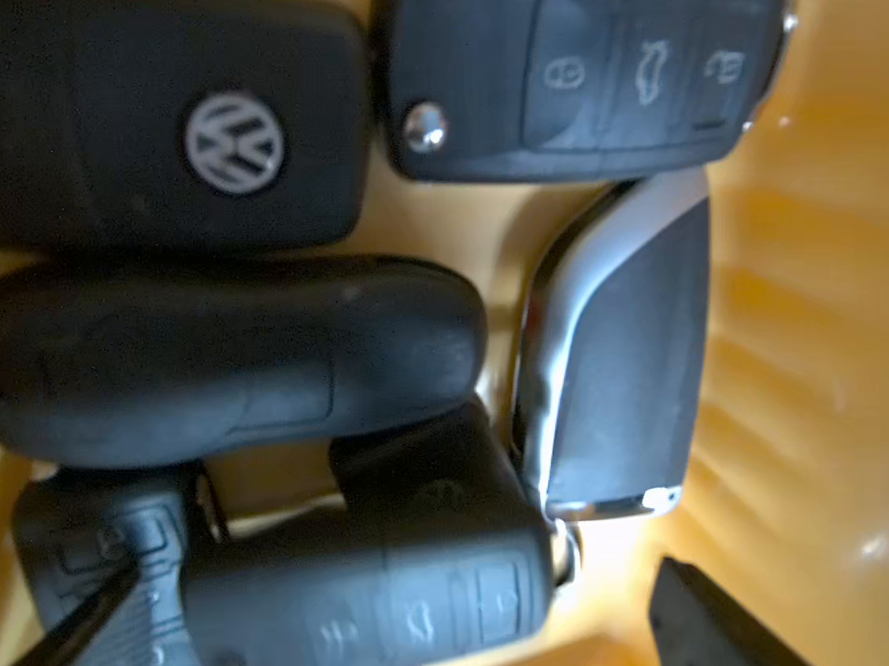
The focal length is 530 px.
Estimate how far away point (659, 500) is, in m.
0.122
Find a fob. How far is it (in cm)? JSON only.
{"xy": [578, 46], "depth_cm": 7.3}
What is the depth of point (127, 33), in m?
0.064
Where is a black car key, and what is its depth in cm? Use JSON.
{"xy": [95, 523], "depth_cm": 8.9}
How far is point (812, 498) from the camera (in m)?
0.106
